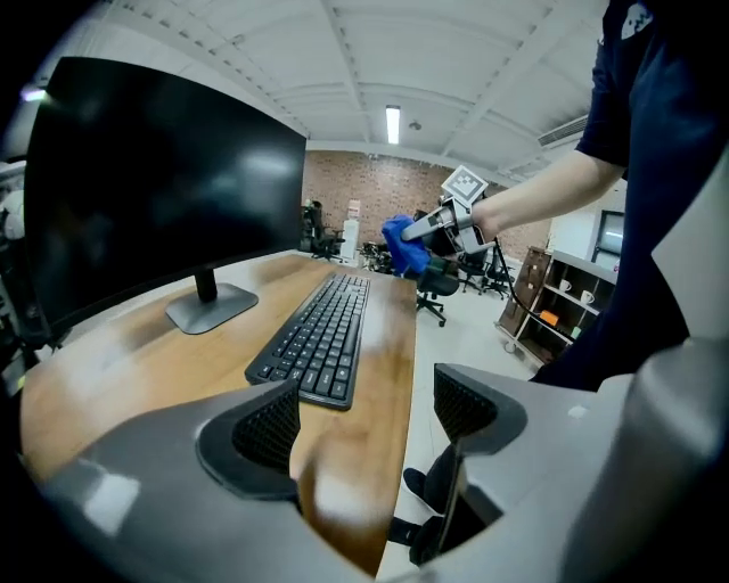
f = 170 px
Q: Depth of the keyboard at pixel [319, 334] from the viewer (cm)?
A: About 28 cm.
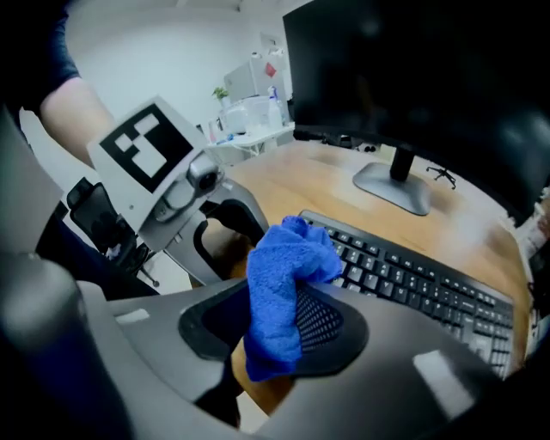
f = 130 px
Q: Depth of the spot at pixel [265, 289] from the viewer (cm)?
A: About 9 cm.
